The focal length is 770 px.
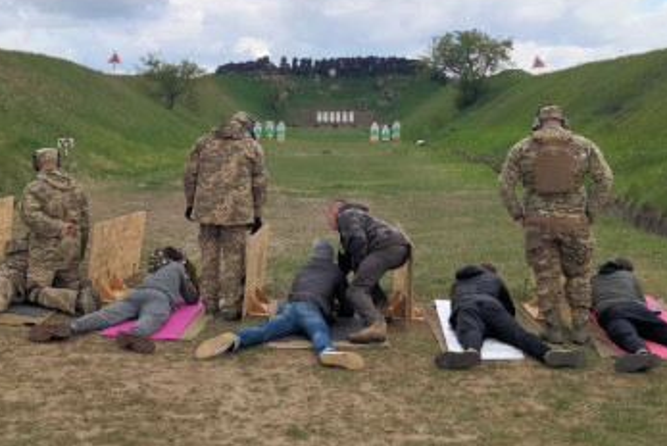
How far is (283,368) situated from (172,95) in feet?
202

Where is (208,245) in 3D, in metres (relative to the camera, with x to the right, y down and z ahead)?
(-1.73, 0.30, 10.55)

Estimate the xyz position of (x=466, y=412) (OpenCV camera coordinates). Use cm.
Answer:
(123, 176, 734)

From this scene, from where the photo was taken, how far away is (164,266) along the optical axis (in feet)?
35.1

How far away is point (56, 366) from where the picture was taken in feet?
27.0

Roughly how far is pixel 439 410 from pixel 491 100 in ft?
219

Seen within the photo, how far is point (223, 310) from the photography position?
34.2 ft

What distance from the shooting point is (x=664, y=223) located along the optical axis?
20.6 m

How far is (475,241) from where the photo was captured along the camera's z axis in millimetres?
17040

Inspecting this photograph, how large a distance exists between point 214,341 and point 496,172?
28243 millimetres

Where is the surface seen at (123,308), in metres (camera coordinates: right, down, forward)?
(-2.69, 1.09, 9.81)

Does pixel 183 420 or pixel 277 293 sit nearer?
pixel 183 420

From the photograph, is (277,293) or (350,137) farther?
(350,137)

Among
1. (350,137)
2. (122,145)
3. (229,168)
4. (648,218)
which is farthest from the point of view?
(350,137)

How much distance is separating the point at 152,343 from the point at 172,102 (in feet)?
201

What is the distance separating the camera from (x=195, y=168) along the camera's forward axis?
10476 millimetres

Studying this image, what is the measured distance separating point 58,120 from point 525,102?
116 ft

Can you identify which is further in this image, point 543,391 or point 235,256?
point 235,256

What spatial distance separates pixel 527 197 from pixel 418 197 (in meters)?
15.4

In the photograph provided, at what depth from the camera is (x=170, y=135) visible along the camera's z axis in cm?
5025

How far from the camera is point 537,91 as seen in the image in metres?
59.9

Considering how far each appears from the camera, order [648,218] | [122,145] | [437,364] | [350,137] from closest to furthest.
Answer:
[437,364] → [648,218] → [122,145] → [350,137]

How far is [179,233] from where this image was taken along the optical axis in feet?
57.3
